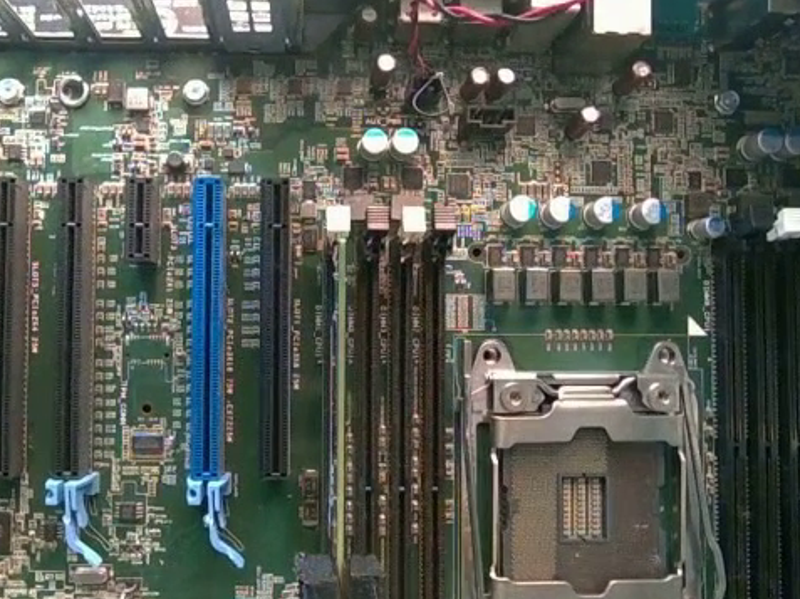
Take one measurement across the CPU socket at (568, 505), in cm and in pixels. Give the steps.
Actual size ≈ 7.2 cm
Endpoints: (462, 503), (690, 508)
Size in pixels = √((690 - 462)² + (508 - 503)²) = 228 px
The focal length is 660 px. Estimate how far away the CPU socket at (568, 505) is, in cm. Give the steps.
Depth = focal length × actual size / size in pixels = 660 × 7.2 / 228 = 20.8 cm
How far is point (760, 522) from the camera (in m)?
0.205
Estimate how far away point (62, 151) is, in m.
0.207
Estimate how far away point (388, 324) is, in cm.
20.6
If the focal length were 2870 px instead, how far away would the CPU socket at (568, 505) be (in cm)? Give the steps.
Depth = focal length × actual size / size in pixels = 2870 × 7.2 / 228 = 90.6 cm
